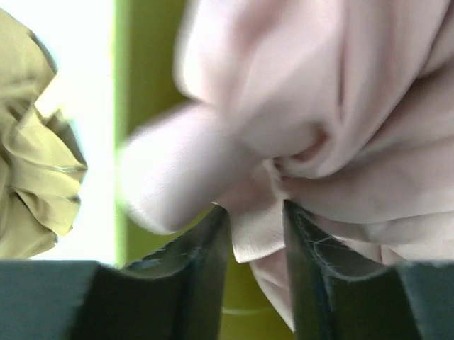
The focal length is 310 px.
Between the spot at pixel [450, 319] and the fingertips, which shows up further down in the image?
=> the spot at pixel [450, 319]
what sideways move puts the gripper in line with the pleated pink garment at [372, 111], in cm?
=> 3.6 cm right
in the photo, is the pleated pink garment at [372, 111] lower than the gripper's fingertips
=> no
